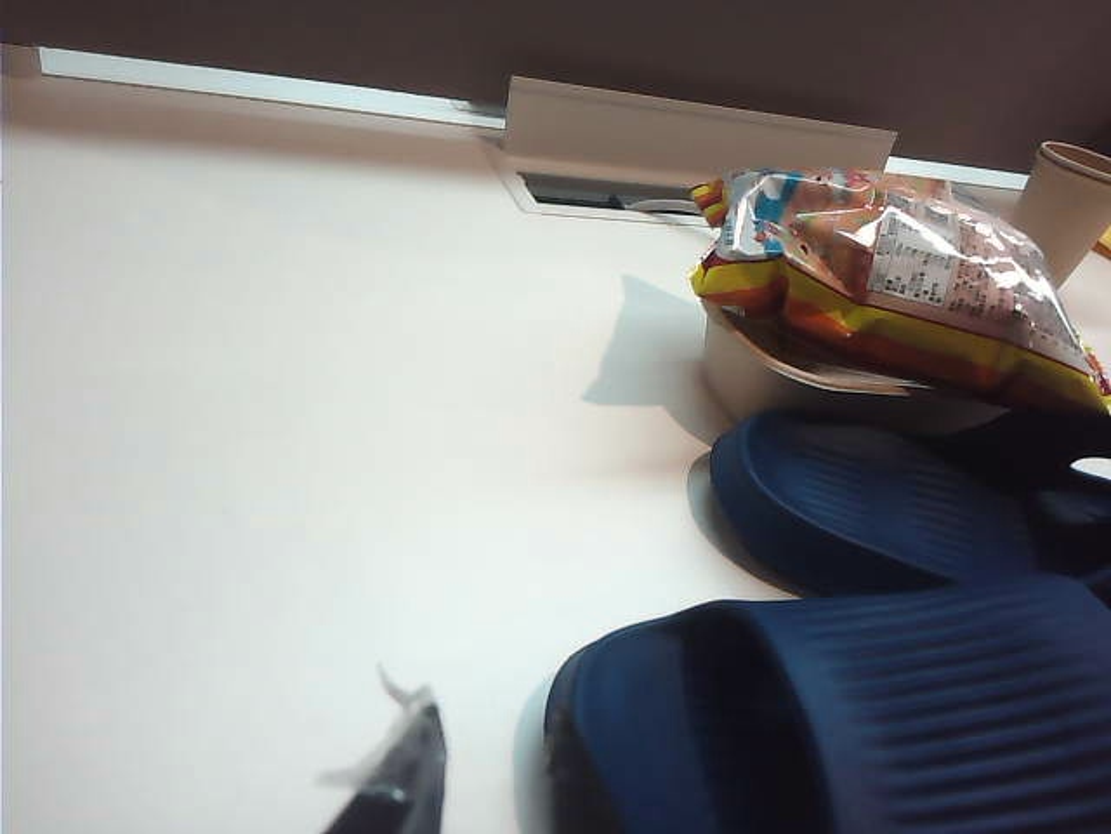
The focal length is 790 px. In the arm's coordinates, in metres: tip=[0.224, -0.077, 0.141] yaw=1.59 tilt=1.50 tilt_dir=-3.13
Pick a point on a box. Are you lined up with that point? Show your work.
Box: at (738, 357)
Spot straight below the gripper: below the picture
Offset right in the picture ≈ 0.096 m
Offset up in the picture ≈ 0.253 m
Picture right, in the arm's axes = (cos(yaw), sin(yaw)) = (cos(1.59), sin(1.59)) = (-0.019, 1.000)
Picture up, in the arm's axes = (-sin(yaw), cos(yaw)) = (-1.000, -0.019)
Move = offset right × picture right + offset up × picture up = 0.096 × (-0.019, 1.000) + 0.253 × (-1.000, -0.019) = (-0.255, 0.091) m
Target = tip + move = (0.224, -0.077) + (-0.255, 0.091) = (-0.031, 0.014) m
Distance to move = √((-0.255)² + 0.091²) = 0.271 m
Lined up (within 0.02 m)? 0.271 ≥ 0.02, so no
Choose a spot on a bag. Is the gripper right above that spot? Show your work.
Bag: at (886, 280)
Spot straight below the gripper: below the picture
Offset right in the picture ≈ 0.141 m
Offset up in the picture ≈ 0.243 m
Picture right, in the arm's axes = (cos(yaw), sin(yaw)) = (cos(1.59), sin(1.59)) = (-0.019, 1.000)
Picture up, in the arm's axes = (-sin(yaw), cos(yaw)) = (-1.000, -0.019)
Move = offset right × picture right + offset up × picture up = 0.141 × (-0.019, 1.000) + 0.243 × (-1.000, -0.019) = (-0.246, 0.136) m
Target = tip + move = (0.224, -0.077) + (-0.246, 0.136) = (-0.022, 0.059) m
Distance to move = √((-0.246)² + 0.136²) = 0.281 m
Lined up (within 0.02 m)? 0.281 ≥ 0.02, so no
